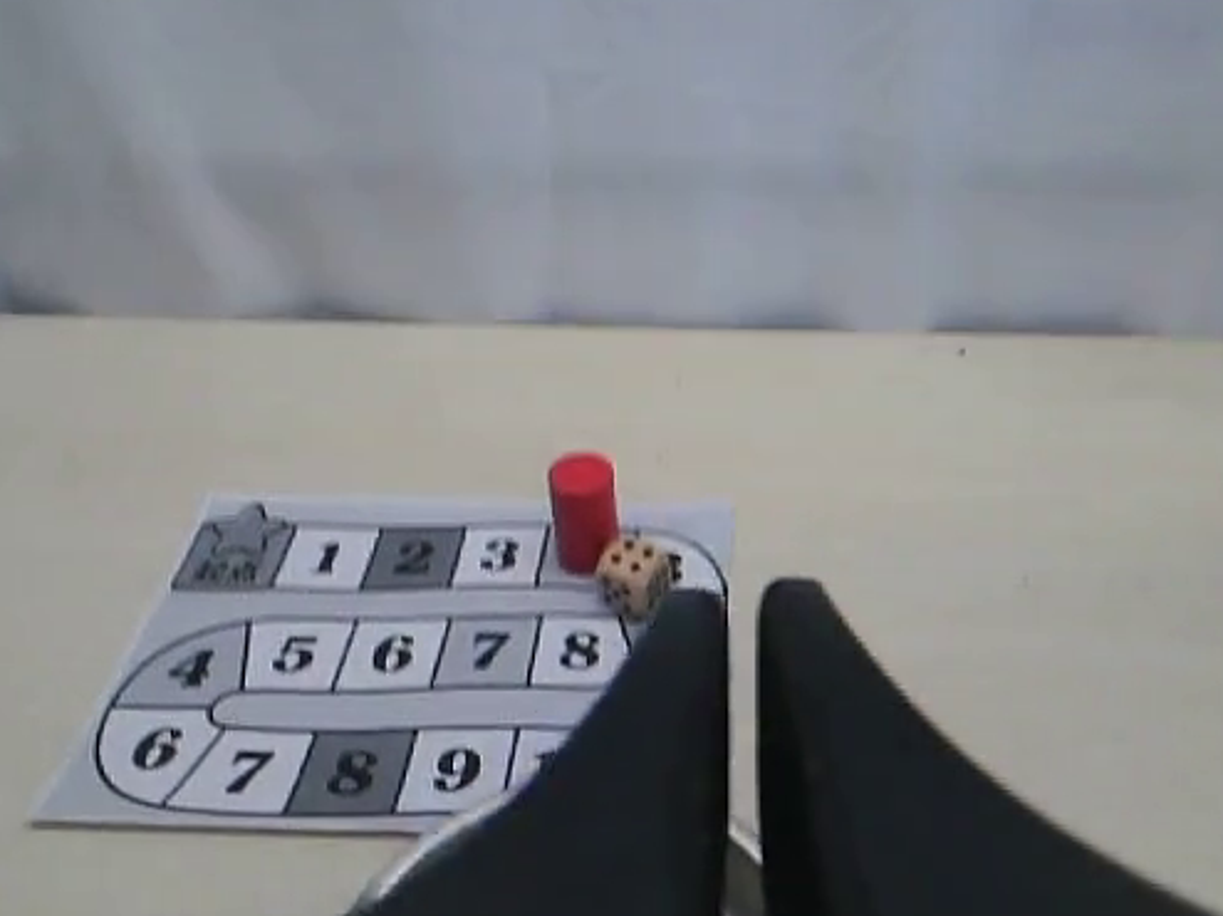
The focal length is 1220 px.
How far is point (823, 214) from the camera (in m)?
0.78
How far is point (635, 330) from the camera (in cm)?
83.3
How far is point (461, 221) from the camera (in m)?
0.80
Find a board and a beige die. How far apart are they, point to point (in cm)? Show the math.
Board: at (345, 667), depth ≈ 59.4 cm
Beige die: at (632, 568), depth ≈ 60.5 cm
Difference in the image plane ≈ 14.6 cm
Depth difference = 60.5 − 59.4 = 1.1 cm
Total distance = √(difference in the image plane² + depth difference²) = √(14.6² + 1.1²) = 14.6 cm
